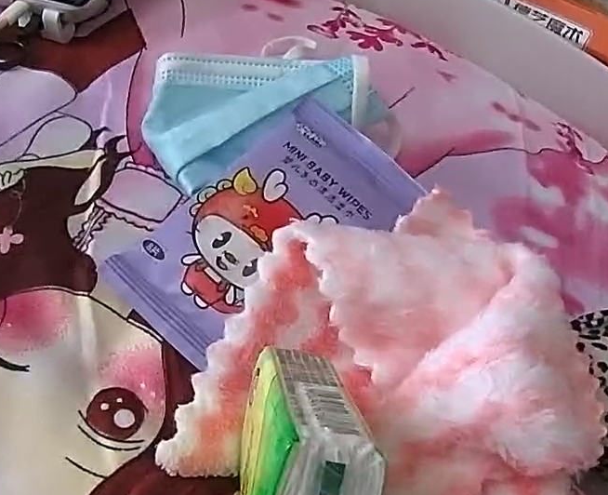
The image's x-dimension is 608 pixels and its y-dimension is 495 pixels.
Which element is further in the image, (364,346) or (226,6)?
(226,6)

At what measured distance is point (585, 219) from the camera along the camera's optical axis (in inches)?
11.16

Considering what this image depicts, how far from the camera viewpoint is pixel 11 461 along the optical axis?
0.148 metres

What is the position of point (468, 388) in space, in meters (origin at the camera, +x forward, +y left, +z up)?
(0.141, -0.043, -0.035)

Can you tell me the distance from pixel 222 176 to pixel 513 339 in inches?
4.37

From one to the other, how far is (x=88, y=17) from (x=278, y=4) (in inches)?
4.58

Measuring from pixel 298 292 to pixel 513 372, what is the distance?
0.070 metres

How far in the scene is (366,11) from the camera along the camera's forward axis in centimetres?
36.5

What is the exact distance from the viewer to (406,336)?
170 mm

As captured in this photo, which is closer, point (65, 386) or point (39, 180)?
point (65, 386)

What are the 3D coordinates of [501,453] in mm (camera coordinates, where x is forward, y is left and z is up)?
(134, -52, -51)

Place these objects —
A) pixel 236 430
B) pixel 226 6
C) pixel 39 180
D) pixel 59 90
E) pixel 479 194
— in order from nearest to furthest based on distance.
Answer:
pixel 236 430 → pixel 39 180 → pixel 59 90 → pixel 479 194 → pixel 226 6

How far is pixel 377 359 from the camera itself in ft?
0.558

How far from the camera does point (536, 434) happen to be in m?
0.131

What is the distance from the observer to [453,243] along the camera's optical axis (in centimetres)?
18.4

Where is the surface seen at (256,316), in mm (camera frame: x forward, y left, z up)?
(173, 15, -21)

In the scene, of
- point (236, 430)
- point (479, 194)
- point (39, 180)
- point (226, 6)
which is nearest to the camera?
point (236, 430)

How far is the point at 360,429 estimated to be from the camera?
0.108 metres

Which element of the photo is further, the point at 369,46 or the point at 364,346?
the point at 369,46

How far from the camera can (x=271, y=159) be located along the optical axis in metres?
0.207

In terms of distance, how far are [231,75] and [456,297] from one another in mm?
132

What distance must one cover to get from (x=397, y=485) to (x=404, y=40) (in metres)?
0.286

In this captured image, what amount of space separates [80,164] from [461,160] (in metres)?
0.178
